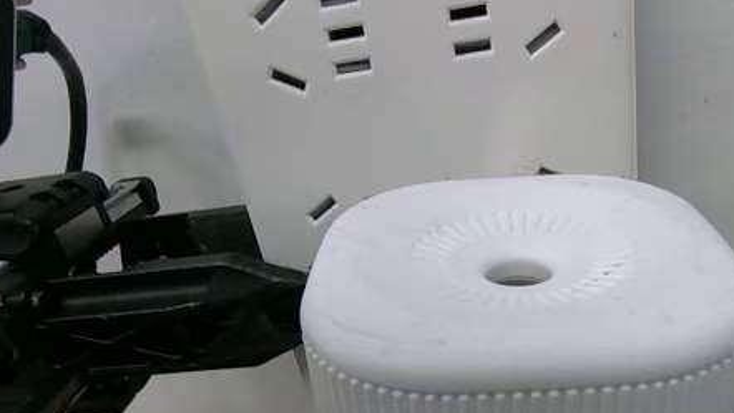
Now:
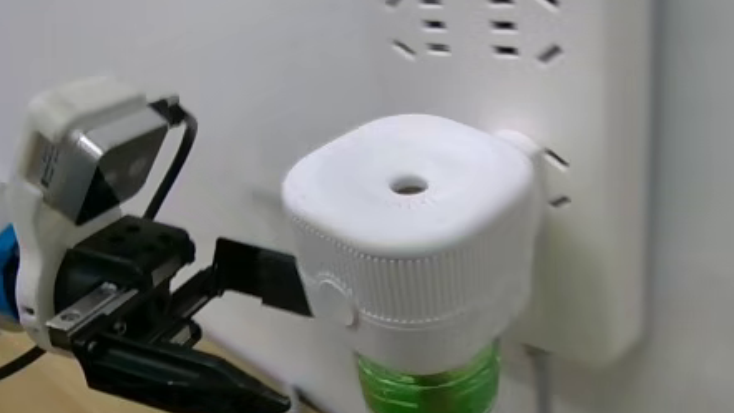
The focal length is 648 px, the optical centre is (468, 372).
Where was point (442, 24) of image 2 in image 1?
[359, 59]
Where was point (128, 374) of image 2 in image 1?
moved
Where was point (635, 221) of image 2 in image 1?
hidden
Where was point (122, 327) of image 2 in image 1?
moved
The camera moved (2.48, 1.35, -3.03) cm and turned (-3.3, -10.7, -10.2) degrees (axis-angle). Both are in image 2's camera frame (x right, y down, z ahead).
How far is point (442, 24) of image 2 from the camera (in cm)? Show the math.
Match in image 1: (359, 59)
Lens distortion: too large to triangulate
Depth ≈ 18.6 cm
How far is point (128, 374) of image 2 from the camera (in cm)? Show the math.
Match in image 1: it moved, so can't triangulate
Depth ≈ 24.2 cm
